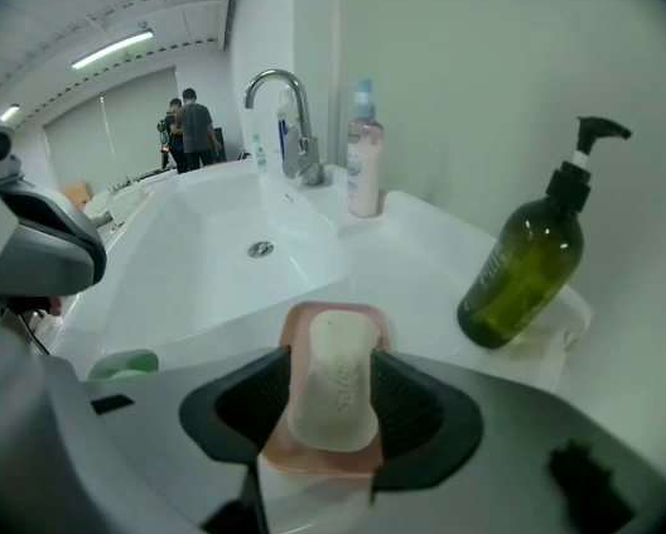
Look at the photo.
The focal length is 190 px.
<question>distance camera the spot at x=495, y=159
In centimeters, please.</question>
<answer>Seen from the camera, the spot at x=495, y=159 lies at a depth of 26cm.</answer>
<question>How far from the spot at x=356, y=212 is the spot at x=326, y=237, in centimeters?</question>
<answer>The distance of the spot at x=326, y=237 from the spot at x=356, y=212 is about 6cm.</answer>
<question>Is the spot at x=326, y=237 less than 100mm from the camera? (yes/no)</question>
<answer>no</answer>
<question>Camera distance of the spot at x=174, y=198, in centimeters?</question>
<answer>From the lens, the spot at x=174, y=198 is about 48cm away.</answer>
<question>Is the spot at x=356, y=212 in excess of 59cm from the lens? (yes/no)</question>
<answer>no</answer>
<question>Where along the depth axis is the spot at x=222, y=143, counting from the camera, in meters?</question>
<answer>In camera coordinates, the spot at x=222, y=143 has a depth of 2.58m.</answer>
